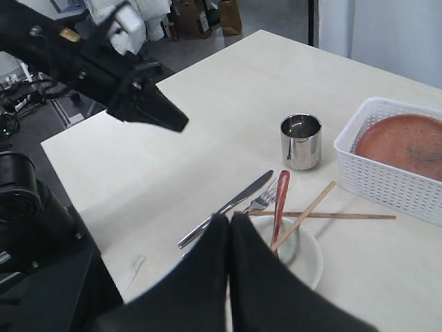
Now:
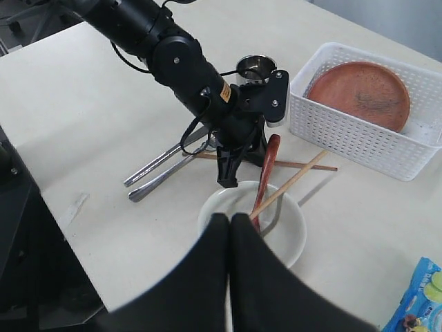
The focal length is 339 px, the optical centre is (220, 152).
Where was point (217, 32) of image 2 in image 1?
[259, 93]
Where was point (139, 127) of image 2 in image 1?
[190, 188]
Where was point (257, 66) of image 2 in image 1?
[301, 123]
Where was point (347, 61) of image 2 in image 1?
[393, 115]
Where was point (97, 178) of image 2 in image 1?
[153, 240]
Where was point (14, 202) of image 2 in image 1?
[78, 266]
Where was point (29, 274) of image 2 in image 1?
out of view
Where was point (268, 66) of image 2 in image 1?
[312, 123]
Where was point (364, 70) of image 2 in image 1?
[412, 122]
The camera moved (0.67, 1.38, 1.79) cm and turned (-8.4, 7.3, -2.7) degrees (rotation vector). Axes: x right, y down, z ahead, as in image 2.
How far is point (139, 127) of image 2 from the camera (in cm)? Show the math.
Same point in image 1: (190, 188)
Lens distortion: small
With the camera's turn undone = (190, 188) rotated by (8.4, -7.3, 2.7) degrees = (145, 136)
Parallax in y = 136 − 127 = 9 px, too small to triangulate
Depth ≈ 59.2 cm
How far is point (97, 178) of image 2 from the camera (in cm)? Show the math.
Same point in image 1: (153, 240)
Lens distortion: small
With the camera's turn undone = (153, 240) rotated by (8.4, -7.3, 2.7) degrees = (106, 186)
Parallax in x = 106 − 97 = 9 px, too small to triangulate
Depth ≈ 53.1 cm
